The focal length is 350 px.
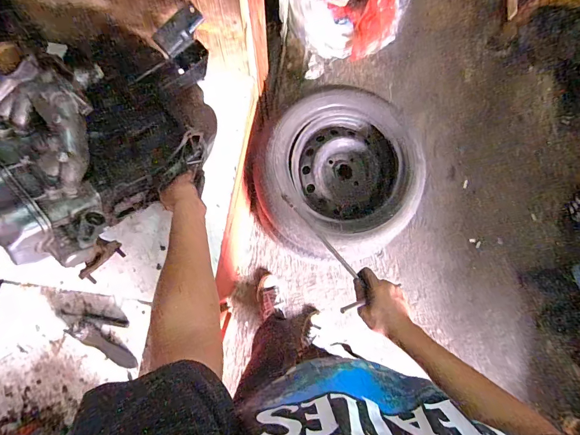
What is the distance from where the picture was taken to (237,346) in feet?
4.656

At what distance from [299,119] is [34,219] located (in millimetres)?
727

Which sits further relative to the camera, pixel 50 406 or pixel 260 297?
pixel 260 297

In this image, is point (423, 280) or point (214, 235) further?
point (423, 280)

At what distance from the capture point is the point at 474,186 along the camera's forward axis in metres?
1.569

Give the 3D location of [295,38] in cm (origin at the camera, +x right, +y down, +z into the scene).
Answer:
(2.3, -81.2, 158.9)

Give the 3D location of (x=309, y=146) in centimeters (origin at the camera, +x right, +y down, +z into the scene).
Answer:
(6.1, -22.2, 109.5)

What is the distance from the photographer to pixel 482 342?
1501mm

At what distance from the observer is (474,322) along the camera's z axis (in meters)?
1.519

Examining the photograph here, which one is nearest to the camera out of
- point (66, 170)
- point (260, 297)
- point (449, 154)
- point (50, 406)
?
point (66, 170)

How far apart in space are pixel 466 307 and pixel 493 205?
468mm

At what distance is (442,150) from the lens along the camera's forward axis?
65.01 inches

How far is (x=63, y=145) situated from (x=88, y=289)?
40.0cm

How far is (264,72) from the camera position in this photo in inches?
42.40

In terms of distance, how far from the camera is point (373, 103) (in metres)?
1.111

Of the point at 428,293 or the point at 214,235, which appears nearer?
the point at 214,235

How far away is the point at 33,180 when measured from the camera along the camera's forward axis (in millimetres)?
582

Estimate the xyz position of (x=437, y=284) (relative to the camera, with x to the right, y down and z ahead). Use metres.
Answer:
(0.647, 0.294, 1.542)

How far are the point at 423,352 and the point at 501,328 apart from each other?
1158mm

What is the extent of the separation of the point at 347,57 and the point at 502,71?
2.324 feet

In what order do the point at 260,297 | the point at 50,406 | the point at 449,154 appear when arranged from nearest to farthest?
the point at 50,406 < the point at 260,297 < the point at 449,154

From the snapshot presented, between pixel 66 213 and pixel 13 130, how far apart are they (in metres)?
0.173

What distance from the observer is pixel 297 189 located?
3.528 feet
